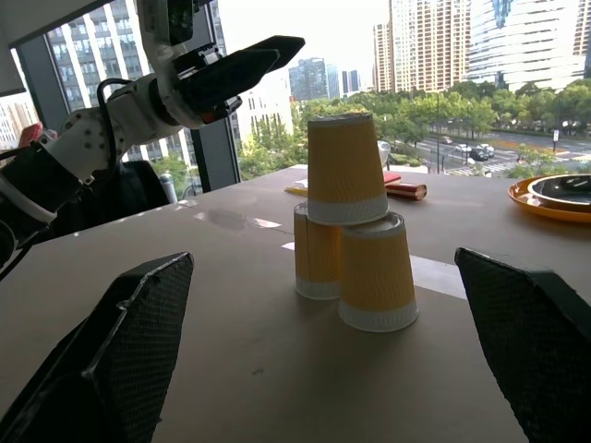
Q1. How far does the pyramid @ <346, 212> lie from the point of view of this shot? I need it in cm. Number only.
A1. 29.6

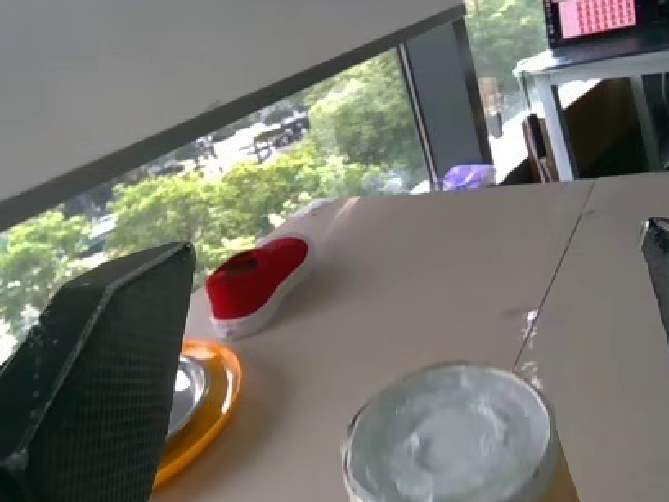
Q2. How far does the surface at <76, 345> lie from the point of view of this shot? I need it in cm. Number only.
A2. 6.7

